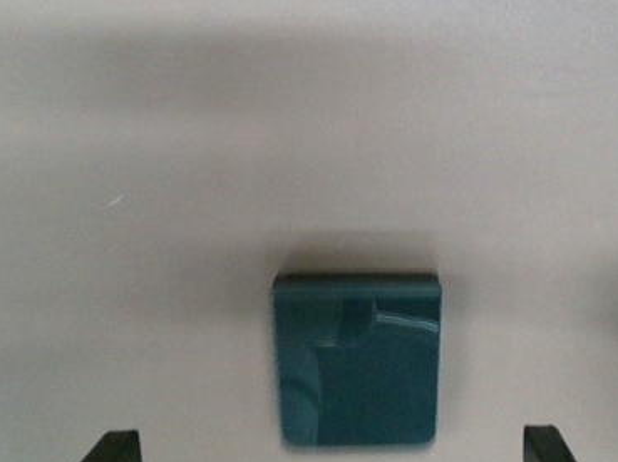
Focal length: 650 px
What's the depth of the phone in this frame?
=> 277 millimetres
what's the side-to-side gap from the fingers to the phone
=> Right by 3 millimetres
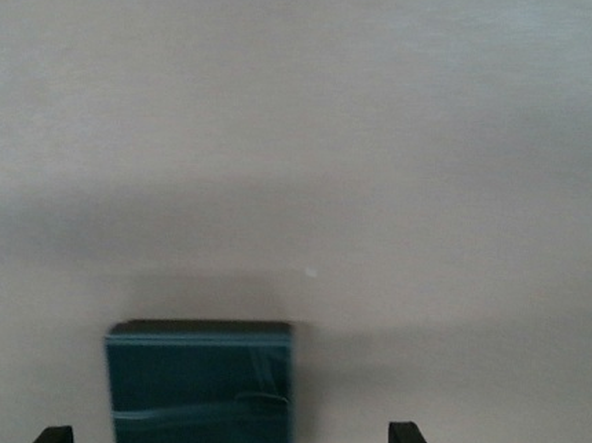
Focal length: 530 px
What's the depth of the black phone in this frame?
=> 202 millimetres
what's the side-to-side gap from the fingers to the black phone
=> Left by 13 millimetres
